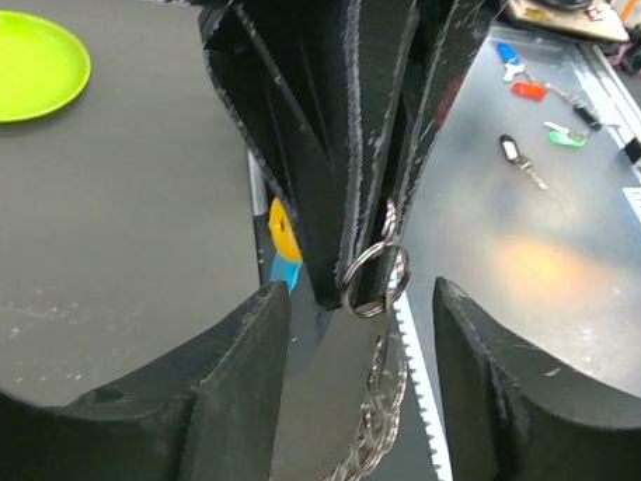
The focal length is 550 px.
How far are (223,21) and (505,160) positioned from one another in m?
0.556

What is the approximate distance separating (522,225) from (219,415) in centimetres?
55.5

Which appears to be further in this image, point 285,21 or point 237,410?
point 285,21

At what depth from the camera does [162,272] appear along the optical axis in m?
0.454

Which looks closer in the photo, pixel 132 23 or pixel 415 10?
pixel 415 10

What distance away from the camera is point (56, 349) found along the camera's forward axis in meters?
0.400

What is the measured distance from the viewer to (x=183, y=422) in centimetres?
6.6

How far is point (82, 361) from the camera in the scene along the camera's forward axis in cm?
39.9

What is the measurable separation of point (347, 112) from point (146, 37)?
560 millimetres

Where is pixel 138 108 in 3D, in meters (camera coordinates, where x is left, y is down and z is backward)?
(0.179, -0.130, -0.547)

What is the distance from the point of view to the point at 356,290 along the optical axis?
0.459 ft

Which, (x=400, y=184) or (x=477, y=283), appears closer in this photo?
(x=400, y=184)

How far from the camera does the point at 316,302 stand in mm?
150

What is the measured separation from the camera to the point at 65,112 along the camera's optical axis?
0.520m

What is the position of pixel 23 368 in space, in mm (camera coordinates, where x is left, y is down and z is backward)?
(203, 87, -388)

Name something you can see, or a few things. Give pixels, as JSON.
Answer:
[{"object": "keyring", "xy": [376, 278]}, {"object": "silvery looped chain", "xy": [369, 446]}]

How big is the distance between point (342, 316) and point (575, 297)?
0.466 metres

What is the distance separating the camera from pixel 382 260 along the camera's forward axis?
0.136m
